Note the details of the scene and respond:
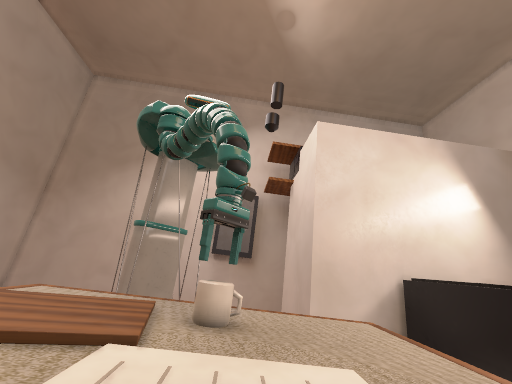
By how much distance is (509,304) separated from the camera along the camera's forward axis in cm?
82.9

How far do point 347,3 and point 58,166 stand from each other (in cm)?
340.6

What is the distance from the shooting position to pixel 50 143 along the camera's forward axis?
2.557 metres

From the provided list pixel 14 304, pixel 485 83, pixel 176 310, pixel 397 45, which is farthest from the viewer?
pixel 485 83

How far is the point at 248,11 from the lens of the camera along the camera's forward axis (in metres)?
2.072

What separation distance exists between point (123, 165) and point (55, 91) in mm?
1043

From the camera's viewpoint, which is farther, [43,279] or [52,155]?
[52,155]

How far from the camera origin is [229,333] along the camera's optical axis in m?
0.405

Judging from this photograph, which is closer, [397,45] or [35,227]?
[397,45]

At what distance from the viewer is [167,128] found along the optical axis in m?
1.058

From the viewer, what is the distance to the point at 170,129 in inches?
41.89

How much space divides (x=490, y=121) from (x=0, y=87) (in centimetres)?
462.3

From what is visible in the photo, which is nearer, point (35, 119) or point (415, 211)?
point (415, 211)

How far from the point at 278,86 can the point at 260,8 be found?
49.65 inches

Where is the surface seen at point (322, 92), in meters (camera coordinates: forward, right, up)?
(2.884, 0.841, 1.258)

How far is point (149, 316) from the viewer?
0.421 m

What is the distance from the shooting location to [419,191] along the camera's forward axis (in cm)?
159.4

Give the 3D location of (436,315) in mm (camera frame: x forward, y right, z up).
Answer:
(1114, 882, -603)

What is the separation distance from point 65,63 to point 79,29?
0.425 metres

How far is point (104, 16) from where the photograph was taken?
2.279 m

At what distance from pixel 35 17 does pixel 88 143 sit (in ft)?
4.060

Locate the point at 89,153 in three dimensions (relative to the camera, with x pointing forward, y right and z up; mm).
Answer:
(2730, -1993, 461)

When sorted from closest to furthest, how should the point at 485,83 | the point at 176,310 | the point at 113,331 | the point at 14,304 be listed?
the point at 113,331
the point at 14,304
the point at 176,310
the point at 485,83
